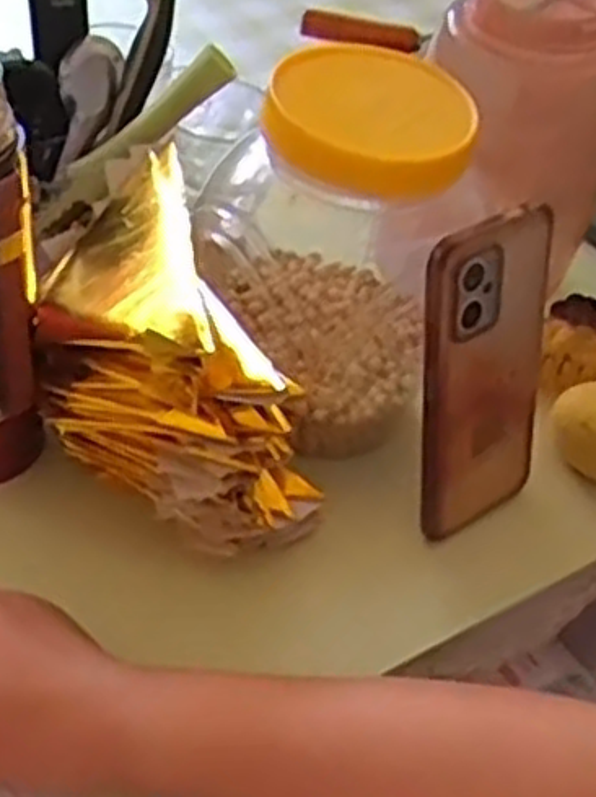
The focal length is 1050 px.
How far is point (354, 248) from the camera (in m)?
0.49
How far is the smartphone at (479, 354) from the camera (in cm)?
51.2
